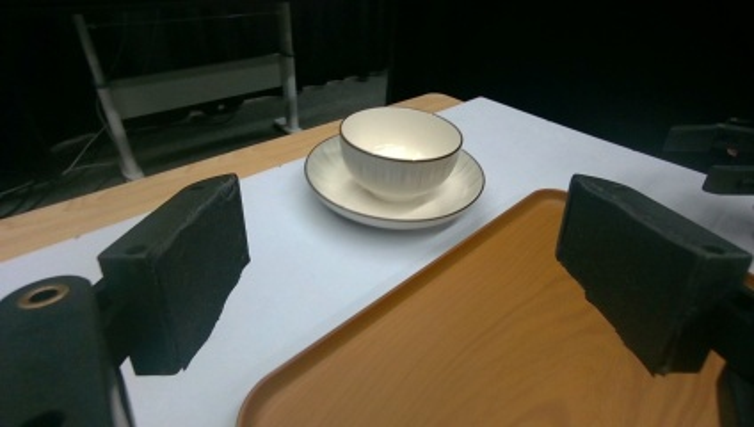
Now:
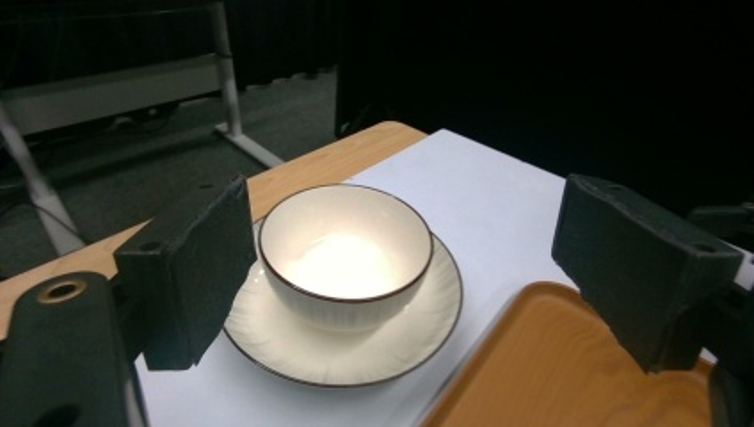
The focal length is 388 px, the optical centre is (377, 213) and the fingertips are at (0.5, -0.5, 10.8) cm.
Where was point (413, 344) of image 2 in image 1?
[445, 205]
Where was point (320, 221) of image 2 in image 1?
[379, 133]
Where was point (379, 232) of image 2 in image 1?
[425, 139]
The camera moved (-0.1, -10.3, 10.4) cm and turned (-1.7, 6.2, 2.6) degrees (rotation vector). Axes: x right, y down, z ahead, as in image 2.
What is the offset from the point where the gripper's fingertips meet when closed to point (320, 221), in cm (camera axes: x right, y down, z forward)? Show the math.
Same point in image 1: (379, 133)
Lens distortion: small
Without the rotation = (379, 133) rotated by (1.7, -6.2, -2.6) degrees = (333, 121)
Disparity in y = 121 - 221 = -100 px
Pixels from centre = 121 - 213 = -92 px
Depth = (focal length * move down - pixels from centre * move ahead) / disparity = (388 * (-10.3) - (-92) * 10.4) / (-100) = (-3996.4 - (-956.8)) / (-100) = -3039.6 / (-100) = 30.4 cm
Right of the camera = (x - centre x) * depth / focal length = (320 - 377) * 30.4 / 388 = -4.5 cm
Down from the camera = (y - centre y) * depth / focal length = (221 - 213) * 30.4 / 388 = 0.6 cm
From the fingertips = (right, down, depth) - fingertips = (-4.5, 0.6, 30.4) - (0.5, -0.5, 10.8) = (-5.0, 1.1, 19.6) cm
Between the fingers? no
